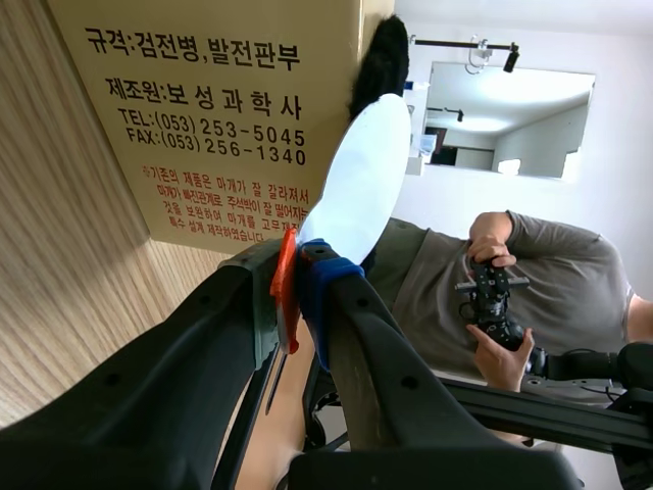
1. Say the depth of the person at <570, 272>.
approx. 36.9 inches
2. Along the viewing direction, how far away is the spot at pixel <106, 76>?
approx. 5.5 inches
3. For this image, determine the depth of the spot at pixel <201, 275>.
approx. 10.7 inches
4. farther from camera: the spot at pixel <631, 129> than the spot at pixel <187, 314>? Write 1 for yes and 0 for no.
1
5. Give me the depth of the spot at pixel <533, 190>.
approx. 88.4 inches
6. is the spot at pixel <149, 175> nearer to camera compared to the spot at pixel <453, 324>
Write 1 for yes and 0 for no.
1
7. how far away is the spot at pixel <453, 324> from the person at <570, 272>
approx. 12.1 inches
8. In the actual world, the spot at pixel <533, 190> is how far from the spot at pixel <201, 275>?
approx. 92.2 inches
